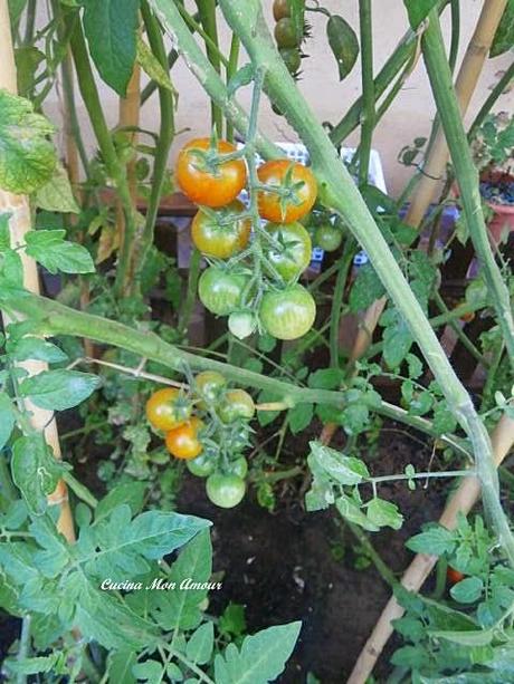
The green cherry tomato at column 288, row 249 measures 2.5 cm across.
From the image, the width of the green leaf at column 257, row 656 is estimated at 2.3 cm.
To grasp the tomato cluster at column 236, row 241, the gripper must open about 5.2 cm.
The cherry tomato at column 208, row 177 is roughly 3.1 cm across.
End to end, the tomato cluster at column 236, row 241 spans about 9.2 cm.
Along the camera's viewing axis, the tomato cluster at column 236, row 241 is 47.3 cm out.
